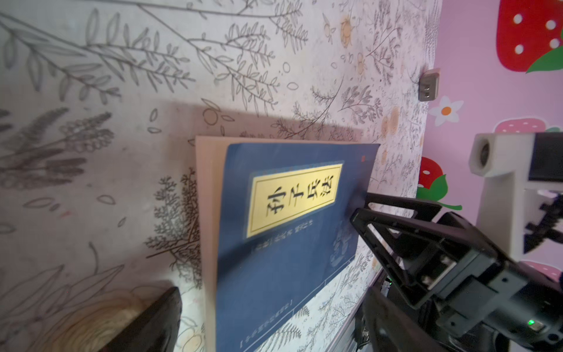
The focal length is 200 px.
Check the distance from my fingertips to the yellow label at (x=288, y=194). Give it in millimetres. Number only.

51

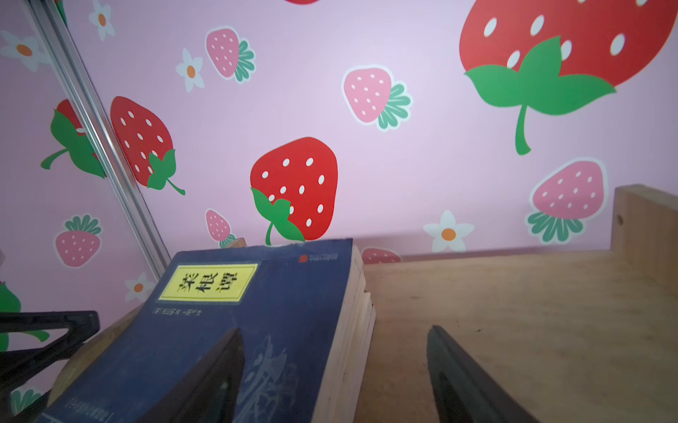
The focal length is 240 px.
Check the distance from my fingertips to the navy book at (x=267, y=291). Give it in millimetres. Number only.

86

